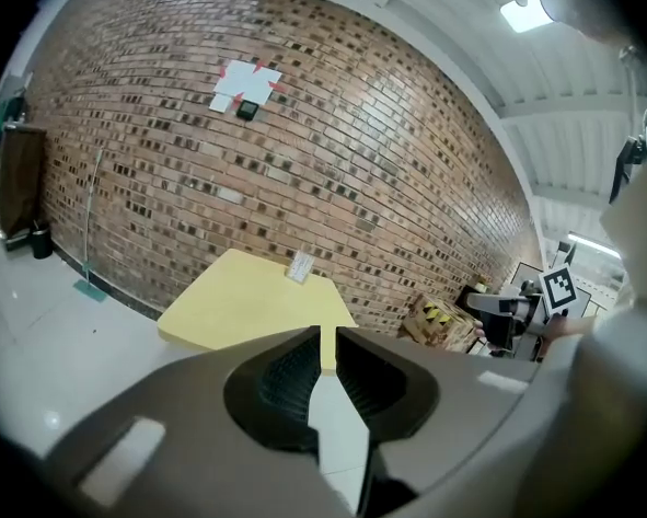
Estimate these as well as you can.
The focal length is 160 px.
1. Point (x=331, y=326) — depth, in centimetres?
58.1cm
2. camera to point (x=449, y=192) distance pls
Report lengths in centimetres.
96.1cm
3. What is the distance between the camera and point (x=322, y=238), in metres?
0.906m
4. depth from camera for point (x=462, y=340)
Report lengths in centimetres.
99.1cm
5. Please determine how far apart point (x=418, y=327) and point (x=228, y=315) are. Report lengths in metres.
1.287m
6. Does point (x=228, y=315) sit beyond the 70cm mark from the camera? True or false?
false
